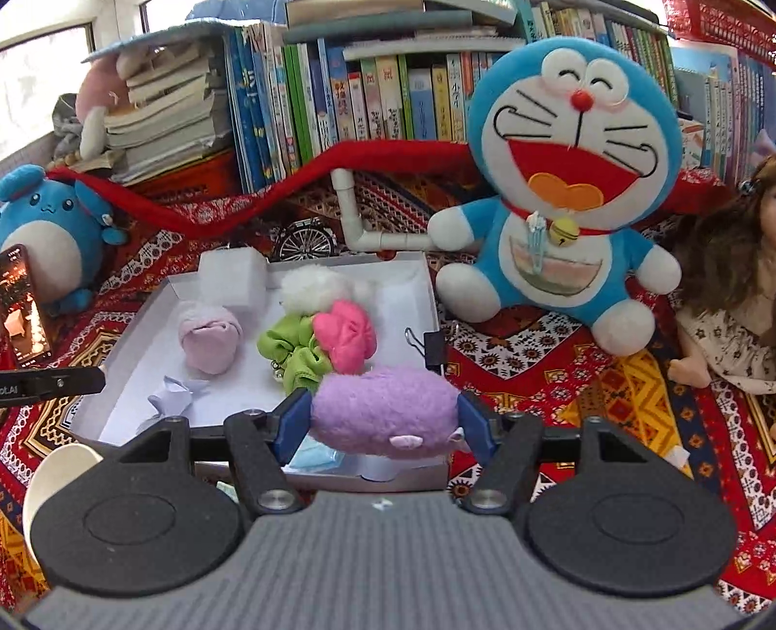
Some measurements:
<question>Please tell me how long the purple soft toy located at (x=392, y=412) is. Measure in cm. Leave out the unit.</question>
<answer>5.4</answer>
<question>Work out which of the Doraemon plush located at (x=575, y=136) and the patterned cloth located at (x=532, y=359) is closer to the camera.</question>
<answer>Doraemon plush</answer>
